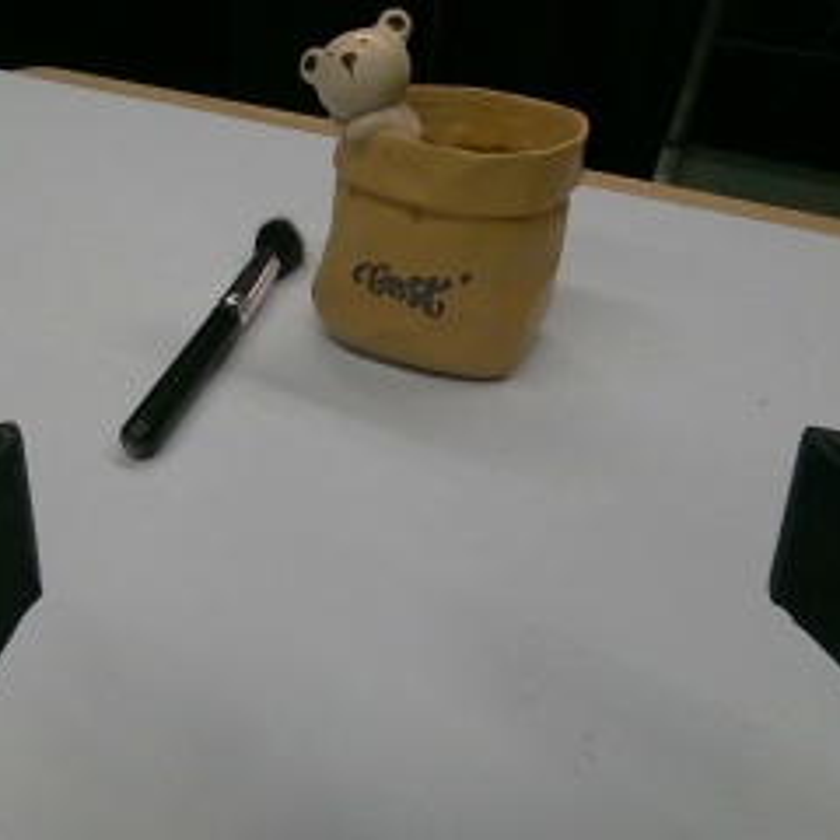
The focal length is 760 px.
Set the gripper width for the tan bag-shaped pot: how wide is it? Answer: I'd put it at 0.073 m.
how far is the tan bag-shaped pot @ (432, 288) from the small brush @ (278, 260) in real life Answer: The distance is about 0.094 m.
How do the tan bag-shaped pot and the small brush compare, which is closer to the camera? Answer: It looks like the tan bag-shaped pot is nearer.
